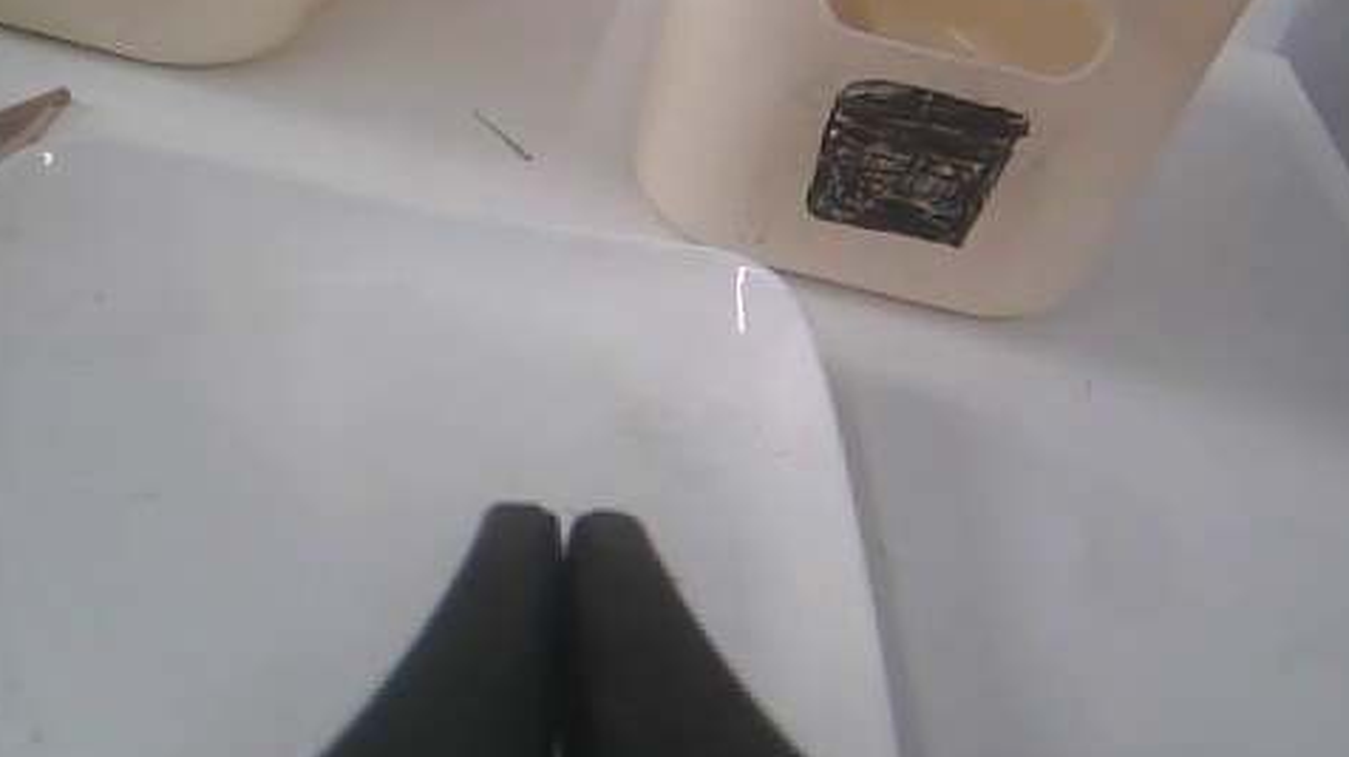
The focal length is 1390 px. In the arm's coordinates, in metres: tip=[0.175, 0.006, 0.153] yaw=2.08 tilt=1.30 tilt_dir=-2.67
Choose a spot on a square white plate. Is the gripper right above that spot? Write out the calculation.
Square white plate: at (230, 517)
Going straight down, the gripper lands: below the image
Gap right in the image ≈ -0.047 m
Gap up in the image ≈ 0.111 m
Image right, in the arm's axes = (cos(yaw), sin(yaw)) = (cos(2.08), sin(2.08)) = (-0.487, 0.873)
Image up, in the arm's axes = (-sin(yaw), cos(yaw)) = (-0.873, -0.487)
Move = gap right × image right + gap up × image up = -0.047 × (-0.487, 0.873) + 0.111 × (-0.873, -0.487) = (-0.074, -0.095) m
New position = tip + move = (0.175, 0.006) + (-0.074, -0.095) = (0.101, -0.089) m
Length of the move = √((-0.074)² + (-0.095)²) = 0.120 m
Lined up (within 0.02 m)? 0.120 ≥ 0.02, so no
